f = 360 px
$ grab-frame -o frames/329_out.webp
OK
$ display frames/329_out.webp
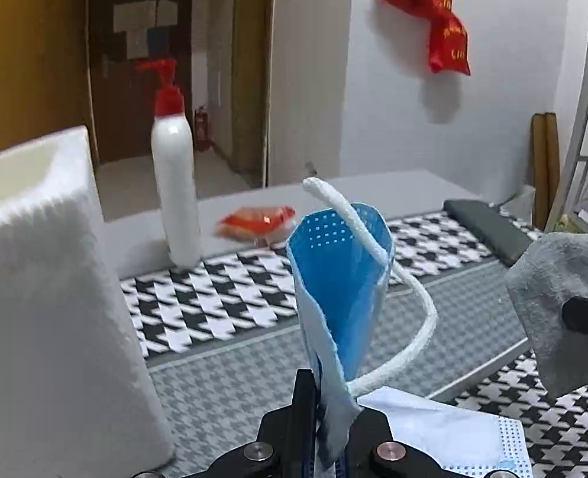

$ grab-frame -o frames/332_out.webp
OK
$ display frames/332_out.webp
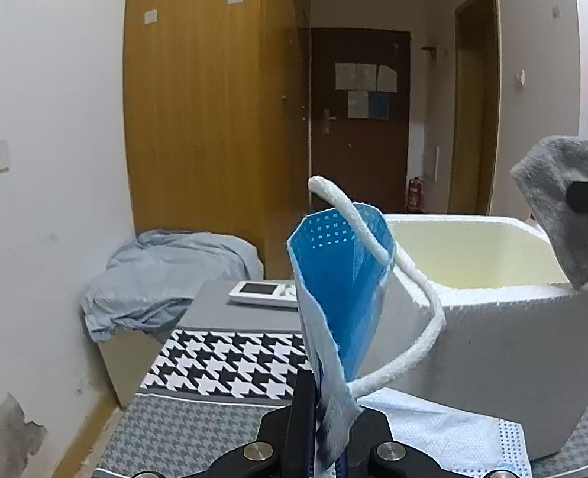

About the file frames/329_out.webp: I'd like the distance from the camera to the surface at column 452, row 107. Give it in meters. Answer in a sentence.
The surface at column 452, row 107 is at a depth of 1.548 meters.
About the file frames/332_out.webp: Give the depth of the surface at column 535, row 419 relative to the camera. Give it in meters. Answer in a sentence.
The estimated depth of the surface at column 535, row 419 from the camera is 0.193 meters.
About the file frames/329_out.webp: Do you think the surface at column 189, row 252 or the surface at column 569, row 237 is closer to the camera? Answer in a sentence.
Between the surface at column 189, row 252 and the surface at column 569, row 237, the lens is nearest to the surface at column 569, row 237.
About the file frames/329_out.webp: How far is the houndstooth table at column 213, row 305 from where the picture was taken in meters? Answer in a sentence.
From where the picture was taken, the houndstooth table at column 213, row 305 is about 0.307 meters away.
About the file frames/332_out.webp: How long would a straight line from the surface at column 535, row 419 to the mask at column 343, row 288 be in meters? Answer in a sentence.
The straight-line distance between the surface at column 535, row 419 and the mask at column 343, row 288 is 0.212 meters.
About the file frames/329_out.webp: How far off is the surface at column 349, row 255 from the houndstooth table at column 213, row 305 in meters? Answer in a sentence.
The surface at column 349, row 255 lies at a distance from the houndstooth table at column 213, row 305 of about 0.221 meters.
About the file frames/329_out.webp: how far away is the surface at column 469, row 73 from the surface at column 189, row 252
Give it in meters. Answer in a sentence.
Going straight from the surface at column 189, row 252 to the surface at column 469, row 73 covers 1.585 meters.
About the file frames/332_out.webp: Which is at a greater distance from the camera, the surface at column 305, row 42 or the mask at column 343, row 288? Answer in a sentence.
Between the surface at column 305, row 42 and the mask at column 343, row 288, the one lying at greater depth is the surface at column 305, row 42.
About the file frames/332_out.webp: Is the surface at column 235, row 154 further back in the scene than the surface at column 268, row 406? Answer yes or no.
yes
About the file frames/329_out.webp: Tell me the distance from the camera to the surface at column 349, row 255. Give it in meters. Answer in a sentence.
Looking through the camera, the surface at column 349, row 255 is about 0.109 meters away.
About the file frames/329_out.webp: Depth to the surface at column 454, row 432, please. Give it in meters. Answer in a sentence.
From the lens, the surface at column 454, row 432 is about 0.118 meters away.
